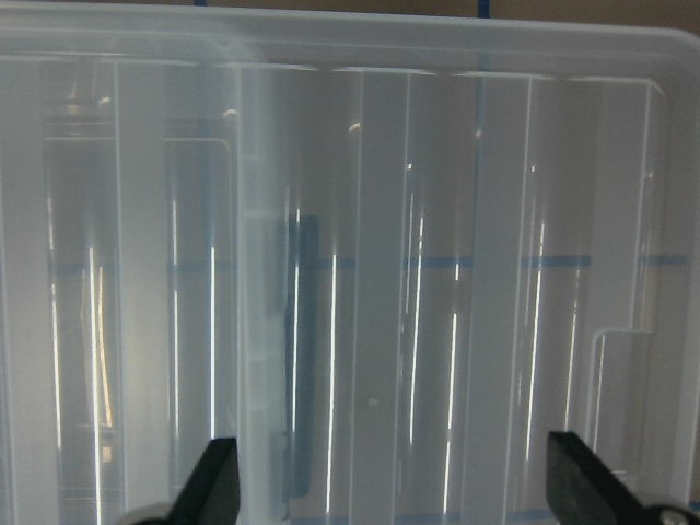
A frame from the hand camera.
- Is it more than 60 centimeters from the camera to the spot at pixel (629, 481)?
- No
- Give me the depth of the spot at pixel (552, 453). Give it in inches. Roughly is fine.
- 6 inches
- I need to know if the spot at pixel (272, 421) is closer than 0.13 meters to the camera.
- No
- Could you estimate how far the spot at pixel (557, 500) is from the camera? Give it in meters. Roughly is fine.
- 0.14 meters
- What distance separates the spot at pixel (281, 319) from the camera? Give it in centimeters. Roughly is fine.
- 30 centimeters
